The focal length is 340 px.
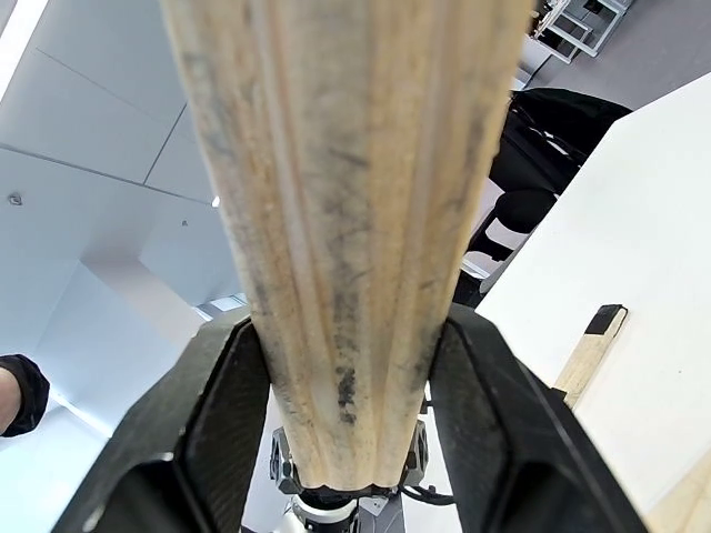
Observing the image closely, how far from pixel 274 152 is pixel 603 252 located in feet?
1.625

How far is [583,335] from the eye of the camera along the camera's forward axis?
35.7cm

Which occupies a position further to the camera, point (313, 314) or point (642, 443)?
point (642, 443)

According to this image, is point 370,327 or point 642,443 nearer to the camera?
point 370,327

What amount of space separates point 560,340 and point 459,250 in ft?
1.355

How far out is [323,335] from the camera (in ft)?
0.239

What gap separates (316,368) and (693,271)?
1.218ft

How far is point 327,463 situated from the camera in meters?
0.109

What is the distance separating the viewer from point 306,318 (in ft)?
0.232

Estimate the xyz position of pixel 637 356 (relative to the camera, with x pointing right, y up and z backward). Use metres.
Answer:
(0.249, -0.060, -0.294)

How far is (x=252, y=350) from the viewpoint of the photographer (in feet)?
0.252

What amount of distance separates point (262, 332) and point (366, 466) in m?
0.065

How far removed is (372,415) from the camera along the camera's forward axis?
9.2cm

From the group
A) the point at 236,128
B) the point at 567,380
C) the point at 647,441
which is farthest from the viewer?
the point at 567,380

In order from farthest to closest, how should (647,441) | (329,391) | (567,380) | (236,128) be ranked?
1. (567,380)
2. (647,441)
3. (329,391)
4. (236,128)

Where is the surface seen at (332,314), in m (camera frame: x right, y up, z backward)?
(-0.004, -0.006, -0.069)

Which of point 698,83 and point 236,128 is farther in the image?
point 698,83

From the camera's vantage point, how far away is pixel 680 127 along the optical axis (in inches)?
16.53

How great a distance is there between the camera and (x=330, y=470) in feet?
0.364

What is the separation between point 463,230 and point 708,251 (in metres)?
0.365

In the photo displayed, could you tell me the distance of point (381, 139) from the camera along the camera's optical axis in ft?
0.167

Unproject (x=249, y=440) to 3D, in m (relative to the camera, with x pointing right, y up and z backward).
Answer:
(-0.023, -0.034, -0.075)
